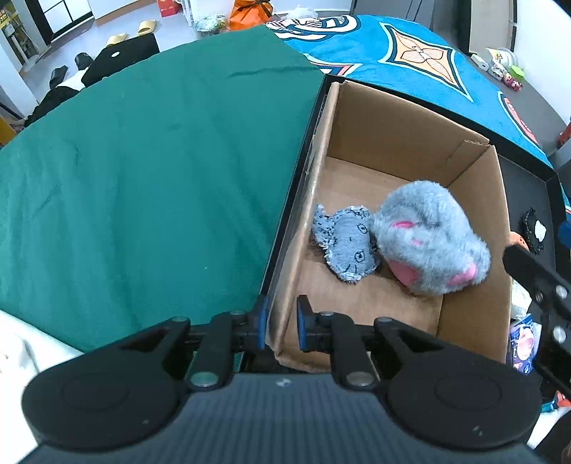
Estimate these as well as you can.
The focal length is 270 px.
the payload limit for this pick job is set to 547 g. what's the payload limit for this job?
the payload limit is 547 g.
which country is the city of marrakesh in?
morocco
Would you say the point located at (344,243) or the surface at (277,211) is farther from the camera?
I think the surface at (277,211).
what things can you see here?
an open cardboard box, a big grey and pink fuzzy item, a smaller blue-grey fabric item, a green cloth, a blue patterned cloth and a black gripper.
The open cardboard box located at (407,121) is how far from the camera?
Roughly 0.177 m from the viewpoint.
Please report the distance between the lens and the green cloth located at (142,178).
Roughly 0.254 m.
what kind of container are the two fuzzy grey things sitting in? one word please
box
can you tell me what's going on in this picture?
a dark gripper is over an open box holding two soft grey items, with a green cloth on the left and a blue patterned cloth behind.
